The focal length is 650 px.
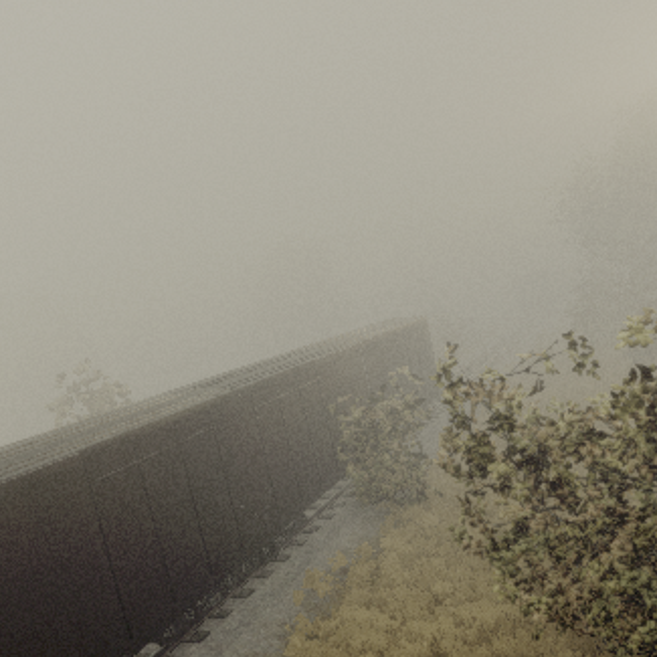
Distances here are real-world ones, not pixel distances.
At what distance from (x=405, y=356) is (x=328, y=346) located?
20.4 ft

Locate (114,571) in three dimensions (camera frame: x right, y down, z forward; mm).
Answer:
(-3579, 4098, 10000)

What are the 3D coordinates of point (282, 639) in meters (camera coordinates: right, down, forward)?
(-0.96, 6.46, 12.74)

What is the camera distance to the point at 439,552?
16.3 meters

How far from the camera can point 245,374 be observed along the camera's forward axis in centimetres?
1692

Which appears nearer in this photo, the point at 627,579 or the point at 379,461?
the point at 627,579

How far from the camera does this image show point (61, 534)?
9201 mm

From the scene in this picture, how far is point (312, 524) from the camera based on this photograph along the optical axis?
62.5 ft

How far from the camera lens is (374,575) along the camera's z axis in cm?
1600

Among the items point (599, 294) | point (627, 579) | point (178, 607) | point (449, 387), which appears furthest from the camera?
point (599, 294)

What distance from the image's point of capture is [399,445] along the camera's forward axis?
19.4 m

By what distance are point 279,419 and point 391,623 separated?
5.76 meters

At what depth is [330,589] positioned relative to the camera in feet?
47.2

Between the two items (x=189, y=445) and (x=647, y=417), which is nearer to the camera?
(x=647, y=417)

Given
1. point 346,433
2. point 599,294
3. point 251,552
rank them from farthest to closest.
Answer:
1. point 599,294
2. point 346,433
3. point 251,552

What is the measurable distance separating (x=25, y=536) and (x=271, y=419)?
8191 mm

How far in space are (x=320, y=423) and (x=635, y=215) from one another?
29.2 meters

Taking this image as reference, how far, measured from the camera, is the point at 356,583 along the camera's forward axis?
49.6 ft

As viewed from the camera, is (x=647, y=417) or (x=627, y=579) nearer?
(x=647, y=417)
